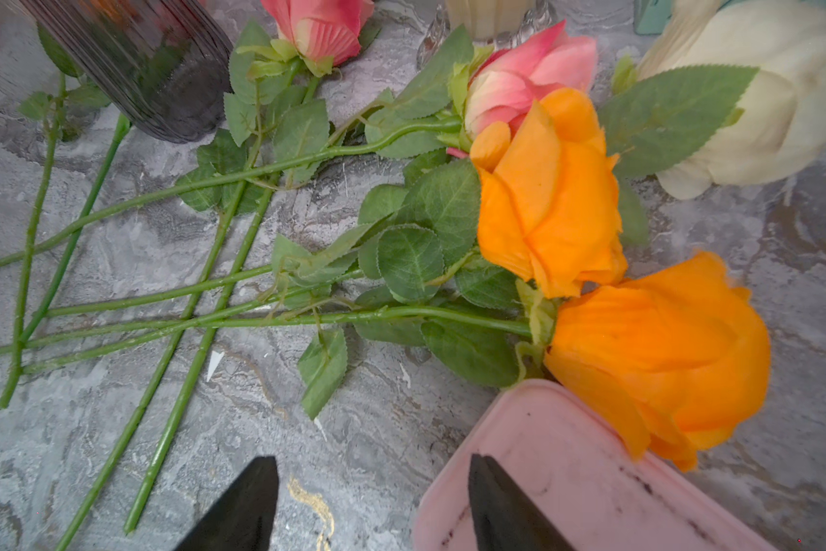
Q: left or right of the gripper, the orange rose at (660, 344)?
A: right
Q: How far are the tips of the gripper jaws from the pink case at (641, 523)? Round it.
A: roughly 10 centimeters
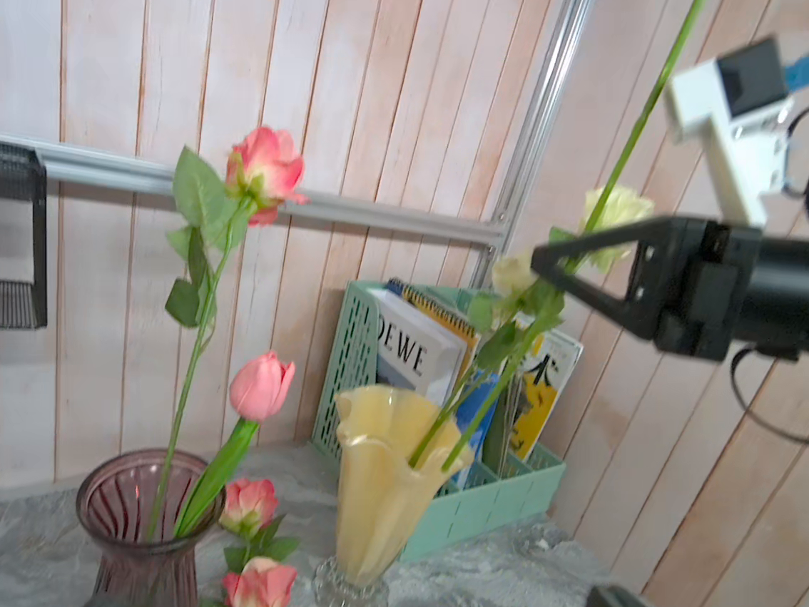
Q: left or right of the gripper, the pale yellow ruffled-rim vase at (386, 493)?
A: right
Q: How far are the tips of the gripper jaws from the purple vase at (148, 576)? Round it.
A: roughly 28 centimeters
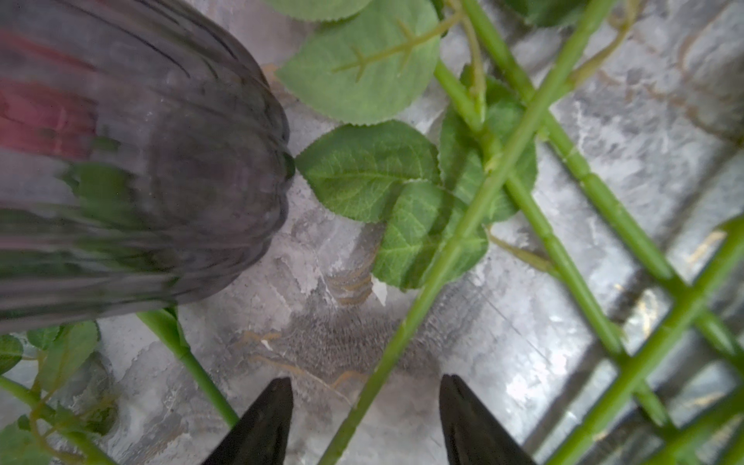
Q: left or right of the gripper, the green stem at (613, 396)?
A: right
